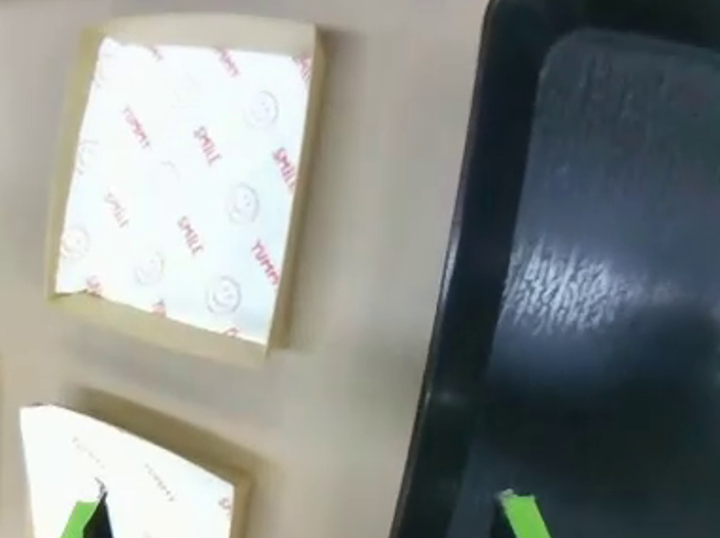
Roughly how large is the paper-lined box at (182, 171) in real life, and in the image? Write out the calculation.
Actual span ≈ 16.2 cm
Edge pixels: (158, 341), (204, 16)
Span in the image = √((204 - 158)² + (341 - 16)²) = 328 px
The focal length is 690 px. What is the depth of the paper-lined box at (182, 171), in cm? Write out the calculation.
Distance = focal length · actual span / span in the image = 690 · 16.2 / 328 = 34.1 cm
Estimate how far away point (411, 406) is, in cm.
28.5
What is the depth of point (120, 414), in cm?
36.1
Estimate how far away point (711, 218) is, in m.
0.217
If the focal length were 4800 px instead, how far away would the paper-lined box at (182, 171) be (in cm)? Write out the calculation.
Distance = focal length · actual span / span in the image = 4800 · 16.2 / 328 = 237.1 cm
